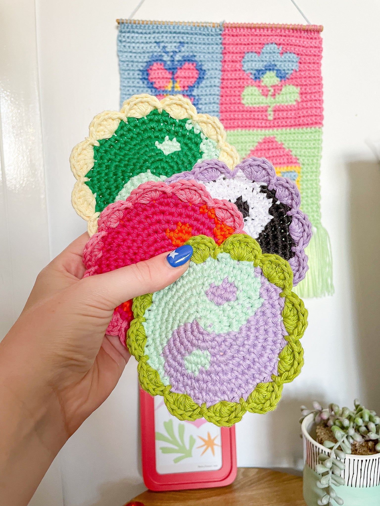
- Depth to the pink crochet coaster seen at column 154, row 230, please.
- 33.0 cm
